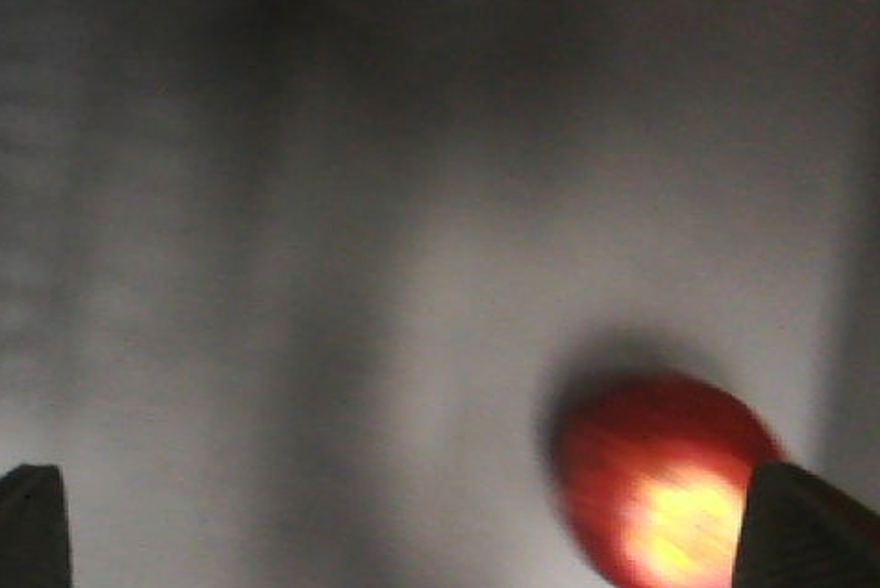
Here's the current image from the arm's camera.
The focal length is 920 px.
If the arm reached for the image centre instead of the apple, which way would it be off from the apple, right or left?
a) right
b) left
b)
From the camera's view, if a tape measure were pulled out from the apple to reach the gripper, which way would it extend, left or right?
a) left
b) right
a)
